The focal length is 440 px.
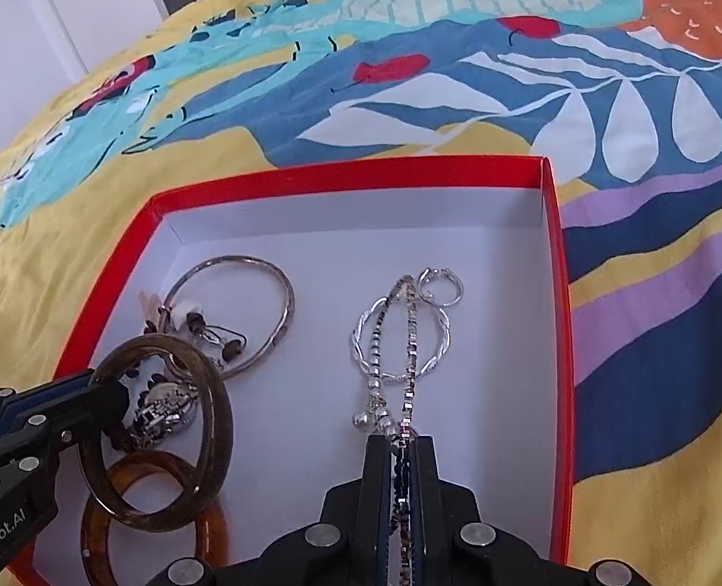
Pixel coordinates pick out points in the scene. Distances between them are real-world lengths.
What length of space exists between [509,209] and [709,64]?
25.0 centimetres

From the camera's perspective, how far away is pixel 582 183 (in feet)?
0.62

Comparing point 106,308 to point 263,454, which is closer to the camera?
point 263,454

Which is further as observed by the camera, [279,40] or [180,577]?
[279,40]

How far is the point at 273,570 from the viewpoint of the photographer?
0.210ft

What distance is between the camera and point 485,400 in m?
0.14

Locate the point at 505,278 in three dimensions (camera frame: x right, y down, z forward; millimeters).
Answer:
(58, -6, 169)

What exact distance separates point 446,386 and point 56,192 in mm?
463

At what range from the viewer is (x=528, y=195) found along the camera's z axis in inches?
6.69

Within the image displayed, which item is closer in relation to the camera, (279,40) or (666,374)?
(666,374)

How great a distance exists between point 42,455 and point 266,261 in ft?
0.45

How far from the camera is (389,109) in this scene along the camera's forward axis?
0.846 ft

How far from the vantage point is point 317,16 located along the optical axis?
1.627 ft

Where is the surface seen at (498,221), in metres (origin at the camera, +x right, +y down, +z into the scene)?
(0.059, -0.032, 0.184)

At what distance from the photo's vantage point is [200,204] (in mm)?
218

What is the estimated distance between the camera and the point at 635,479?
10.9 centimetres

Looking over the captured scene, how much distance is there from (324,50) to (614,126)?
11.51 inches

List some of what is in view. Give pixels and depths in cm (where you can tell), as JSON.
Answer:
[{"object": "dark brown bangle", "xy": [215, 413]}, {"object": "yellow bedspread", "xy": [708, 526], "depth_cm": 8.5}, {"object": "silver chain necklace", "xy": [411, 342]}, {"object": "amber bangle", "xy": [153, 464]}, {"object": "silver bangle", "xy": [260, 267]}, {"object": "red box", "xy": [559, 307], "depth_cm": 12.5}]
